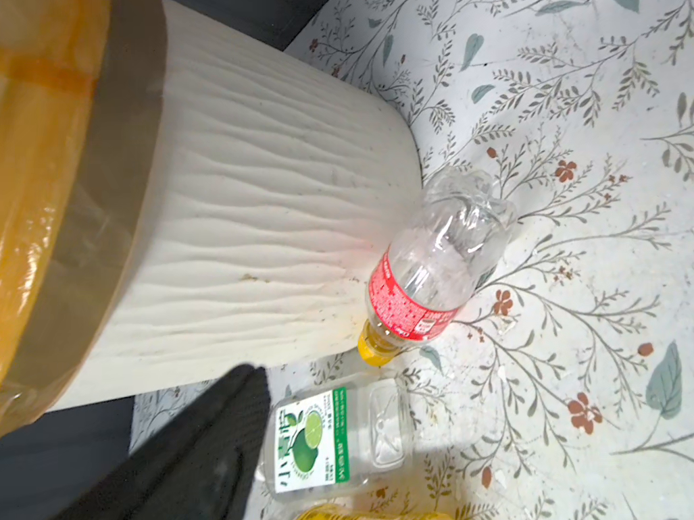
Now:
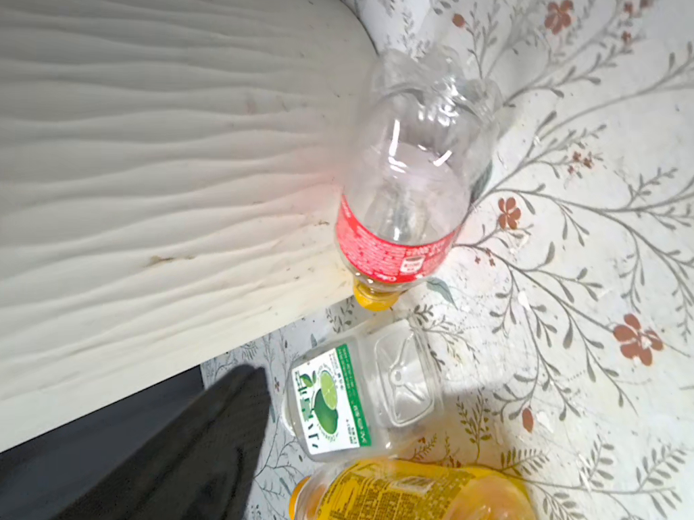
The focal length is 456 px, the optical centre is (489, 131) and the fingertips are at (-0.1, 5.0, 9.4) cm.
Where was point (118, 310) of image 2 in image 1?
[210, 308]
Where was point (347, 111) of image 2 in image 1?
[394, 197]
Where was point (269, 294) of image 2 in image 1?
[300, 328]
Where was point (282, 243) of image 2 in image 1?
[325, 287]
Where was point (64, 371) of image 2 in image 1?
[158, 346]
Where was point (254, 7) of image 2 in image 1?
[345, 106]
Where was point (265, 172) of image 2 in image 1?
[331, 229]
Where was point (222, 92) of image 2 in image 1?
[319, 165]
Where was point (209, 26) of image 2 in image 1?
[319, 116]
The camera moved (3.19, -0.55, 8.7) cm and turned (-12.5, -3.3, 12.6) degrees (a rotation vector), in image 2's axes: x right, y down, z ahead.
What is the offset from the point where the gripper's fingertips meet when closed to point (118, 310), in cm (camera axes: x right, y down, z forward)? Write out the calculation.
Same point in image 1: (210, 308)
Lens distortion: small
Corrected for the turn = (210, 308) rotated by (12.5, 3.3, -12.6) degrees = (292, 245)
Shift in x = 292 − 118 = 174 px
Pixels from centre = 292 − 489 = -197 px
Depth = (focal length × move right − pixels from centre × move ahead) / shift = (456 × 3.19 − (-197) × 8.7) / 174 = (1454.64 − (-1713.9)) / 174 = 3168.54 / 174 = 18.2 cm
Right of the camera ≈ -14.8 cm
Down from the camera ≈ 6.7 cm
Offset = (right, down, depth) − fingertips = (-14.8, 6.7, 18.2) − (-0.1, 5.0, 9.4) = (-14.7, 1.7, 8.8) cm
Between the fingers? no
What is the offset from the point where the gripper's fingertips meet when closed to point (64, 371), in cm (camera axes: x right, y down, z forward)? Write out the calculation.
Same point in image 1: (158, 346)
Lens distortion: small
Corrected for the turn = (158, 346) rotated by (12.5, 3.3, -12.6) degrees = (259, 284)
Shift in x = 259 − 64 = 195 px
Pixels from centre = 259 − 489 = -230 px
Depth = (focal length × move right − pixels from centre × move ahead) / shift = (456 × 3.19 − (-230) × 8.7) / 195 = (1454.64 − (-2001)) / 195 = 3455.64 / 195 = 17.7 cm
Right of the camera ≈ -16.5 cm
Down from the camera ≈ 8.8 cm
Offset = (right, down, depth) − fingertips = (-16.5, 8.8, 17.7) − (-0.1, 5.0, 9.4) = (-16.4, 3.8, 8.3) cm
Between the fingers? no
